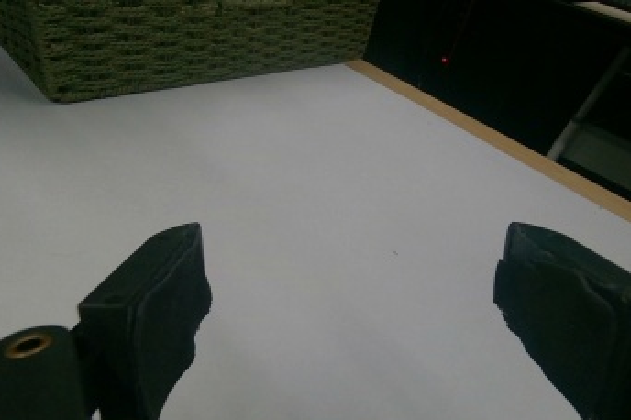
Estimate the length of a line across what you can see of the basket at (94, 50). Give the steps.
Actual size ≈ 37.5 cm
Edges: (8, 51), (362, 51)
Size in the image = 362 - 8 = 354 px
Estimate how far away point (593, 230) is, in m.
0.33
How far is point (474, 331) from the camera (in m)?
0.22
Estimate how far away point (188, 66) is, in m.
0.36
